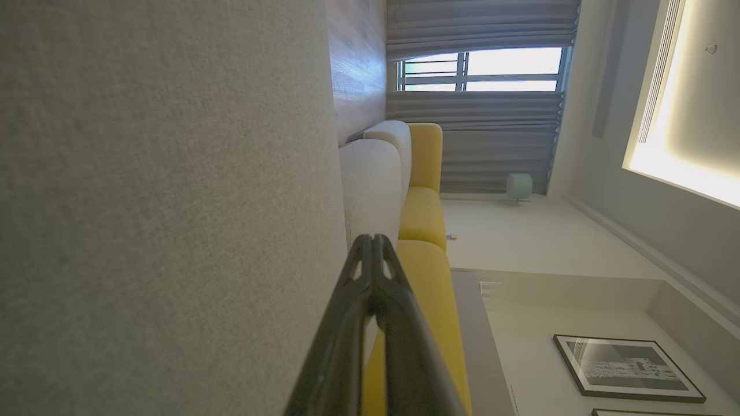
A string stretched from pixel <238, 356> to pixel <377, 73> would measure 10 ft.
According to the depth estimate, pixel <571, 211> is 10 ft from the camera.
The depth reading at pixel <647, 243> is 7 ft.
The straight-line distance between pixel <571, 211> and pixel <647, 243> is 3 ft.
